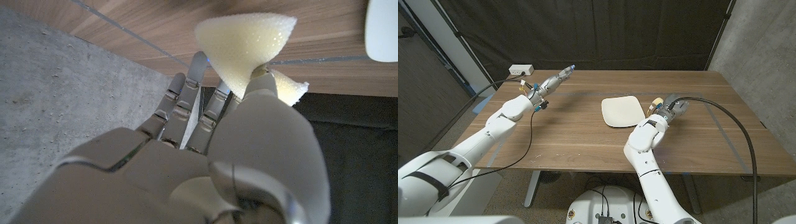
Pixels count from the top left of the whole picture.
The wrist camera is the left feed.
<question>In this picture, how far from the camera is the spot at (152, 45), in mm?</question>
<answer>About 349 millimeters.</answer>
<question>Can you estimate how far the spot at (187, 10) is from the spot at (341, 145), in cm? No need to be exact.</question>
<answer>About 54 centimeters.</answer>
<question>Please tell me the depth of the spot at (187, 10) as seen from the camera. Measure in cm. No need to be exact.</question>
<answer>About 20 centimeters.</answer>
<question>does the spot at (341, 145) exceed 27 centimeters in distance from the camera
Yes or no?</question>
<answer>Yes.</answer>
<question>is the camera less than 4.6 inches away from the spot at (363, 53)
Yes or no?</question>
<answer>No.</answer>
